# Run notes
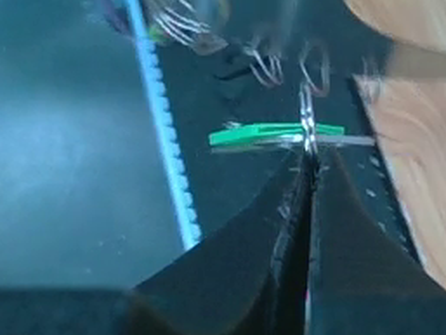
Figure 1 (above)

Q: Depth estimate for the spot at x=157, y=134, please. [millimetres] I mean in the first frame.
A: Roughly 493 millimeters.
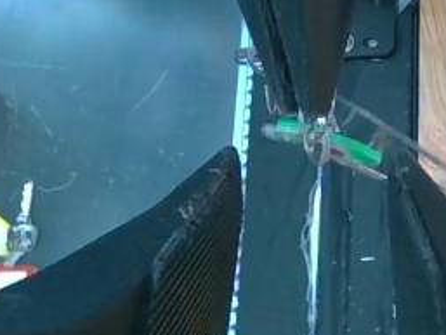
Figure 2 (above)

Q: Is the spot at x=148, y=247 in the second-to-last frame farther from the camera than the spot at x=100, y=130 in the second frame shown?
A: No.
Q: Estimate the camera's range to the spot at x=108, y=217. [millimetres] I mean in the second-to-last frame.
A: Roughly 500 millimeters.
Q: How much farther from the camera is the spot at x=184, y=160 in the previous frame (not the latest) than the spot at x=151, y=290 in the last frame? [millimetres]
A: 388 millimeters.
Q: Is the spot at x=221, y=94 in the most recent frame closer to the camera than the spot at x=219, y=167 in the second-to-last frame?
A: No.
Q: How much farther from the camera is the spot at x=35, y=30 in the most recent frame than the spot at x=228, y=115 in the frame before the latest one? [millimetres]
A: 171 millimeters.
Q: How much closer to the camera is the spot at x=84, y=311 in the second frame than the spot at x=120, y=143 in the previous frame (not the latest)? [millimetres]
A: 430 millimeters.
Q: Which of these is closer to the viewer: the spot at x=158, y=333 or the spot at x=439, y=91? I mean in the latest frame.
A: The spot at x=158, y=333.
